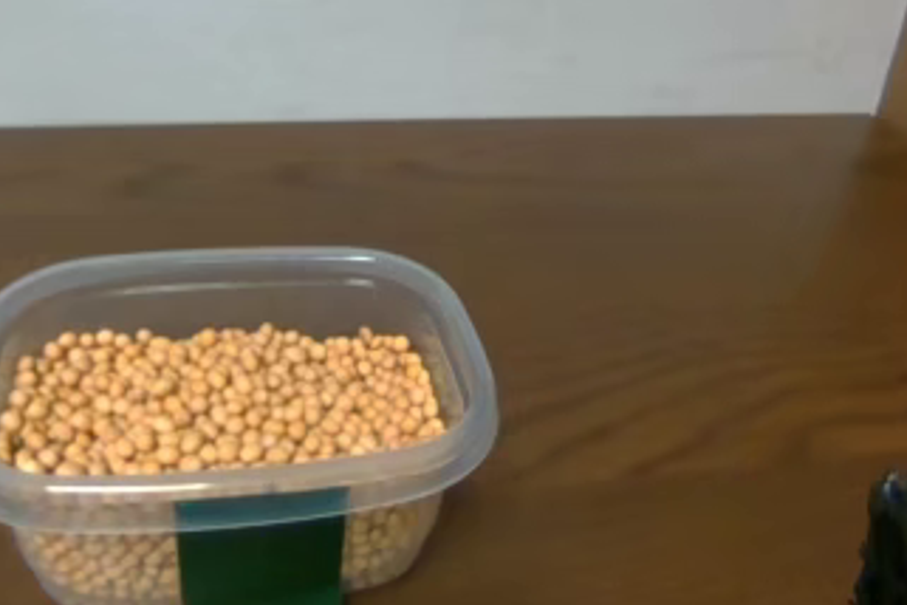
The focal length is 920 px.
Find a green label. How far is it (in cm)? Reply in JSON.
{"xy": [261, 566], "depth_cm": 25.9}
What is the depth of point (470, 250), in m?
0.484
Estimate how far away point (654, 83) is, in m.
0.650
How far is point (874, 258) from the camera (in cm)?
49.6
